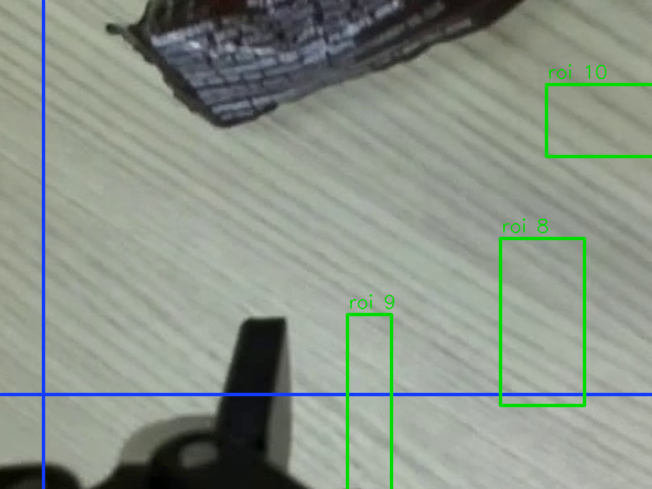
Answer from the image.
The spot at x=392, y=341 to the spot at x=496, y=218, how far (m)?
The actual distance between the spot at x=392, y=341 and the spot at x=496, y=218 is close to 0.039 meters.
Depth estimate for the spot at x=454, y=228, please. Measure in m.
The image puts the spot at x=454, y=228 at a depth of 0.217 meters.
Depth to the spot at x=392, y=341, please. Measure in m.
From the viewpoint of this photo, the spot at x=392, y=341 is 0.230 meters away.
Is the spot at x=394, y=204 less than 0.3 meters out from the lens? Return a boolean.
True
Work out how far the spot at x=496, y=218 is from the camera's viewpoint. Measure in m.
The camera sees the spot at x=496, y=218 at a depth of 0.214 meters.
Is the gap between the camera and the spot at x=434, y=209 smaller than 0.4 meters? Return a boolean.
True
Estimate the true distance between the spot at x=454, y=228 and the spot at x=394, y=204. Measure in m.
The actual distance between the spot at x=454, y=228 and the spot at x=394, y=204 is close to 0.015 meters.
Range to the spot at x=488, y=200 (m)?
The spot at x=488, y=200 has a depth from the camera of 0.213 meters.
